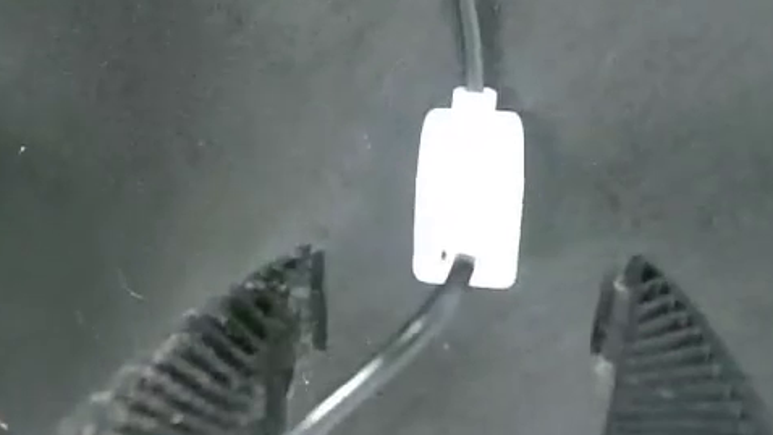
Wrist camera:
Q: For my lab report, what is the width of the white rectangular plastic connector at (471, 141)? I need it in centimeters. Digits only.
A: 3.1
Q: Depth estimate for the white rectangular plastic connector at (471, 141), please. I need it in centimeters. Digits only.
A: 20.6
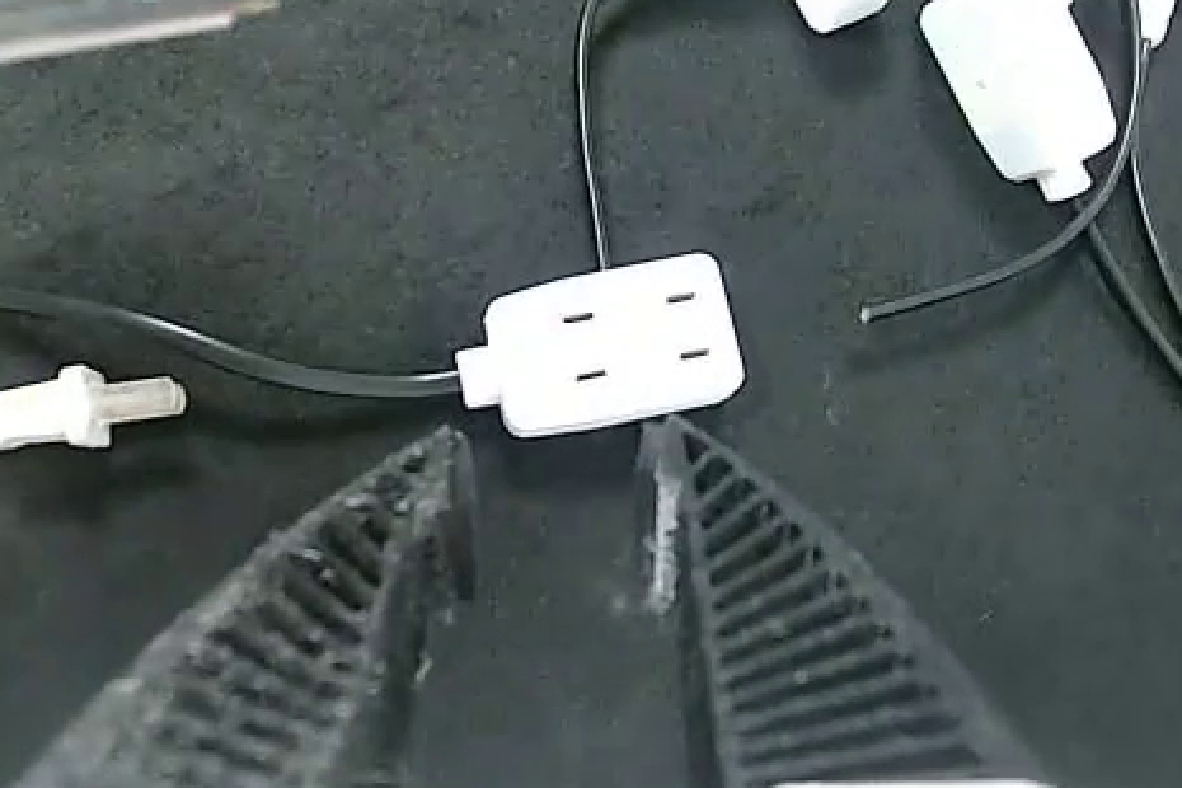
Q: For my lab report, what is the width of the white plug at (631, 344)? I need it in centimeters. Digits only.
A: 3.1
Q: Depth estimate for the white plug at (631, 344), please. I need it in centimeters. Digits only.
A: 23.5
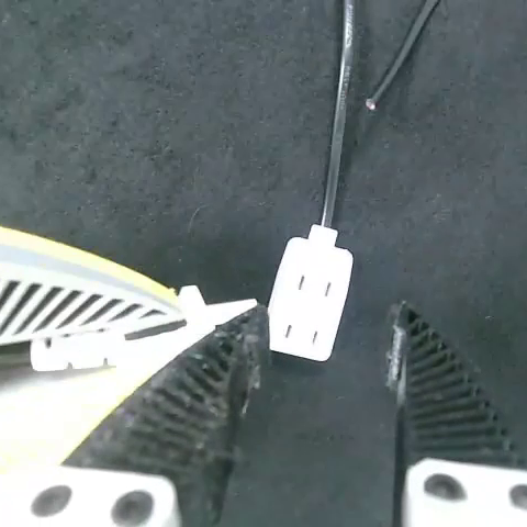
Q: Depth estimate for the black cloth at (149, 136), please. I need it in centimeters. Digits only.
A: 21.5
